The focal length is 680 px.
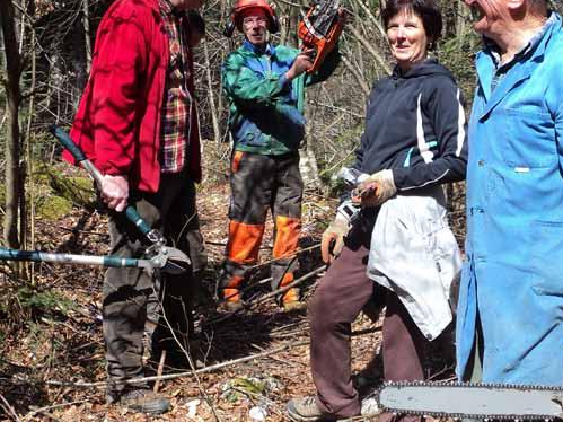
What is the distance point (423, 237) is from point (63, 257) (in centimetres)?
174

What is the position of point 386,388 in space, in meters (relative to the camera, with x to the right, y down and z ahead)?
(0.35, 0.60, 2.26)

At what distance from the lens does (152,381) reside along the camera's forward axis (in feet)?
12.7

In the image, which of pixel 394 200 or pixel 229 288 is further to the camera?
pixel 229 288

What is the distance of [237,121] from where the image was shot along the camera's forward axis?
16.7 ft

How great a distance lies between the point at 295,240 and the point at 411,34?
2420mm

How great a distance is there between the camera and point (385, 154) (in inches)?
126

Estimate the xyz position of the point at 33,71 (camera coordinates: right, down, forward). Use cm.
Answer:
(-171, -96, 474)

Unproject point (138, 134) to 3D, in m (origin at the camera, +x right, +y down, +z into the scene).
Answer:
(-0.70, -0.38, 3.35)

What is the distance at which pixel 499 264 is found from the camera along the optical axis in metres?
2.27

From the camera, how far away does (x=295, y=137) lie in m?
5.09

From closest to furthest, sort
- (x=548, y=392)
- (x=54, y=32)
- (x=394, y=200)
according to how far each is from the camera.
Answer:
(x=548, y=392) → (x=394, y=200) → (x=54, y=32)

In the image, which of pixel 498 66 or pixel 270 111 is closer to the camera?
pixel 498 66

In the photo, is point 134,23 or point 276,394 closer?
point 134,23

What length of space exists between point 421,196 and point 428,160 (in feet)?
0.56

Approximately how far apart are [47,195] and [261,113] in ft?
9.00

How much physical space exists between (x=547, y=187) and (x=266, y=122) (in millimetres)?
3099

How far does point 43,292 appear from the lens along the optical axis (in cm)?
409

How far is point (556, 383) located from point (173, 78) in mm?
2324

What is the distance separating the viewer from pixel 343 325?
330 centimetres

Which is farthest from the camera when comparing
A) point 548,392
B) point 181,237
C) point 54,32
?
point 54,32

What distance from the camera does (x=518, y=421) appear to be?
2160 mm

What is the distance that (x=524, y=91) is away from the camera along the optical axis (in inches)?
84.9
